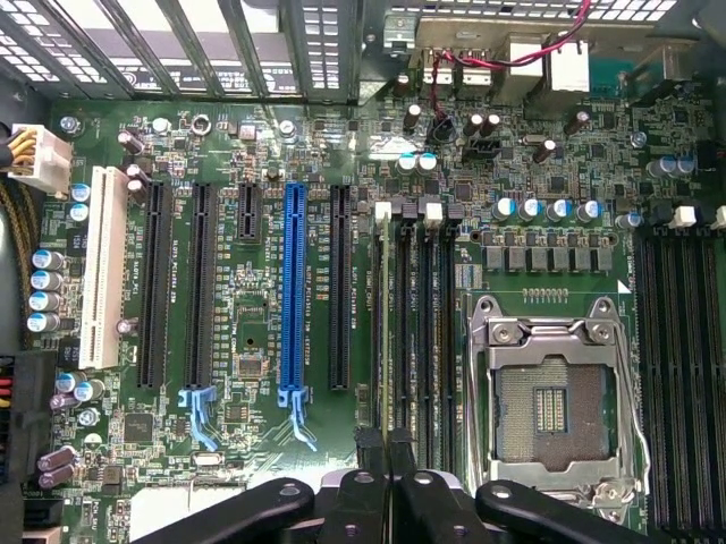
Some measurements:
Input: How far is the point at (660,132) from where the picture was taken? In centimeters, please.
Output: The depth is 22.1 cm.
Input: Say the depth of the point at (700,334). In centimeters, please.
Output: Roughly 20.7 cm.
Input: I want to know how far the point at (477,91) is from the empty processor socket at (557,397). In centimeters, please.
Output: About 14.7 cm.
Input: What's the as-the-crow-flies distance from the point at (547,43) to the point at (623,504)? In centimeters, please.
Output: Looks like 20.7 cm.
